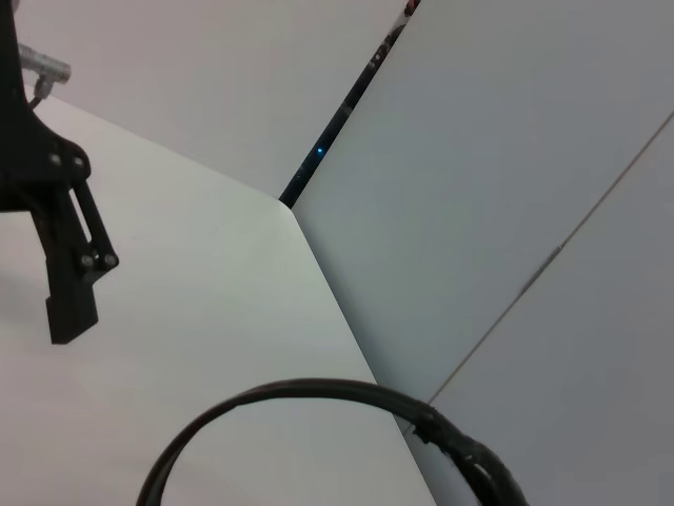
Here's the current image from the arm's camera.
- the spot at (513, 317) observed depth: 51 centimetres
- d(the spot at (513, 317), the spot at (436, 317)): 8 centimetres
- distance from the spot at (318, 151) to the spot at (495, 288): 39 centimetres
- real distance the spot at (496, 378) to the spot at (317, 357): 16 centimetres
